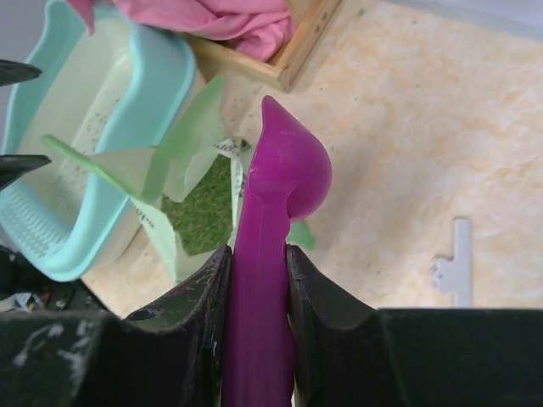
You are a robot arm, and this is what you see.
The direct distance between the surface at [227, 86] and the surface at [265, 210] works out to 515 mm.
Of the surface at [227, 86] and the surface at [148, 25], the more distant from the viewpoint is the surface at [227, 86].
For the surface at [340, 75] versus the surface at [248, 274], closer to the camera is the surface at [248, 274].
Checking the surface at [265, 210] against the surface at [177, 47], the one with less depth is the surface at [265, 210].
Looking through the camera, the surface at [439, 231] is about 439 mm away.
